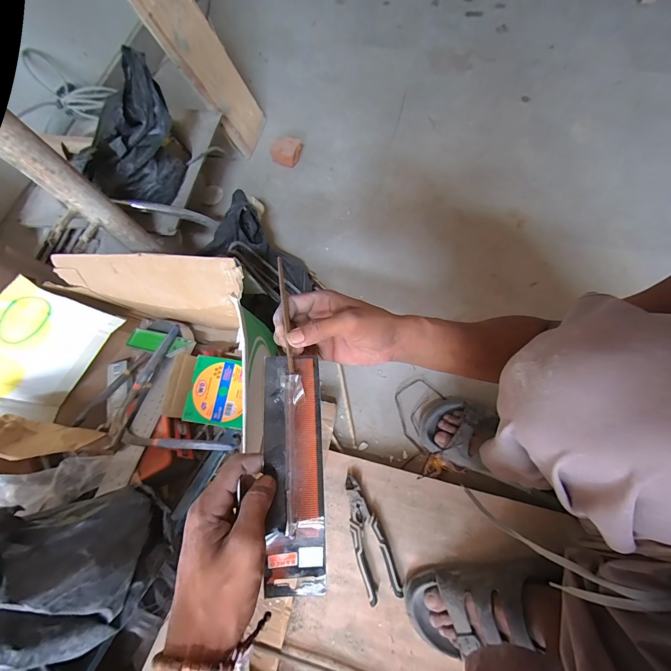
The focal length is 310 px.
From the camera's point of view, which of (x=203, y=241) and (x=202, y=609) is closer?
(x=202, y=609)

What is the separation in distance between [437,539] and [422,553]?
0.035m

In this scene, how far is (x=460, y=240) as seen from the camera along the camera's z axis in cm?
72.1

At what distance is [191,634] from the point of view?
0.184m

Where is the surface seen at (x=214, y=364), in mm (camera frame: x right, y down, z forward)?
(-208, 49, 529)

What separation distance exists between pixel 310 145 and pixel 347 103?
0.163 metres

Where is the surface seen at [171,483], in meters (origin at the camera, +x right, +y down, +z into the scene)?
(-0.291, 0.262, 0.548)

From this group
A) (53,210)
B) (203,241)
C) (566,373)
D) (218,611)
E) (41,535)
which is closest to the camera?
(566,373)

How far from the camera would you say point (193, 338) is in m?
0.610

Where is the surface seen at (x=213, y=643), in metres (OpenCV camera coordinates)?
(-0.072, 0.180, 0.180)

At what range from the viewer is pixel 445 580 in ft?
1.574

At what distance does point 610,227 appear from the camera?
2.303ft

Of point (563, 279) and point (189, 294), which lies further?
point (563, 279)

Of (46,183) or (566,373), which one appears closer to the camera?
(566,373)

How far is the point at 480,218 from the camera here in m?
0.730

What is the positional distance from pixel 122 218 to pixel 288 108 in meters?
0.627

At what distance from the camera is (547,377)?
0.171 meters

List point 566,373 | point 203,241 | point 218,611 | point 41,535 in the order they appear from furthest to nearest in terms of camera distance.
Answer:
point 203,241
point 41,535
point 218,611
point 566,373

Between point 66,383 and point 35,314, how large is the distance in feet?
0.434

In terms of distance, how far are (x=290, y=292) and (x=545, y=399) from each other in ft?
1.703

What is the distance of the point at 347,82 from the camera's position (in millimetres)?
907

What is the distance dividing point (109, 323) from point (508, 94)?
43.88 inches

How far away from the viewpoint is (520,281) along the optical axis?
676mm
